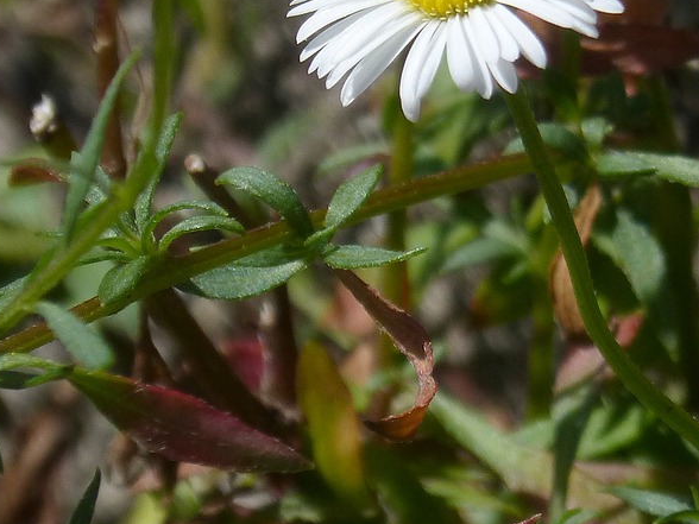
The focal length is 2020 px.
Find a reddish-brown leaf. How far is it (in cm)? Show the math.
Pixel: (183, 424)
Endpoints: (70, 376), (301, 469)
Size in the image = √((301 - 70)² + (469 - 376)²) = 249 px
Physical size ≈ 1.3 cm
Depth = focal length × physical size / size in the image = 2020 × 1.3 / 249 = 10.5 cm
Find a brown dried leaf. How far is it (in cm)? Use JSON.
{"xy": [407, 346], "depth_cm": 10.9}
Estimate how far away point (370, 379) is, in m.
0.134
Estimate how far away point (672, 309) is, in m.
0.122
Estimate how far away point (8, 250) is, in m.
0.145
